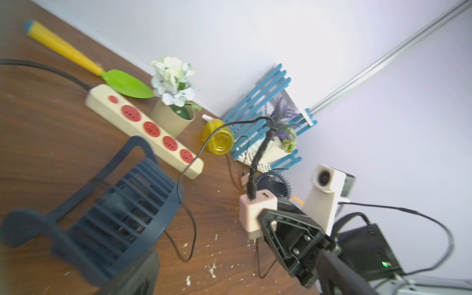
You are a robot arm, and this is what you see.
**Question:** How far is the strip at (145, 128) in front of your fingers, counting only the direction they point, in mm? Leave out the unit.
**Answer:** 283

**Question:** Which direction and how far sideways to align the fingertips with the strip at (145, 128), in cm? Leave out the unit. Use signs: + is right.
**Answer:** -19.6

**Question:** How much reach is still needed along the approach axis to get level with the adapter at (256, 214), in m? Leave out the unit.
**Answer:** 0.085

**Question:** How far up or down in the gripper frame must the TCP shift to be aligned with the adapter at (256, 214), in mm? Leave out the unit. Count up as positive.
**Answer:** -60

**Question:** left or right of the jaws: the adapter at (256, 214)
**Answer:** right

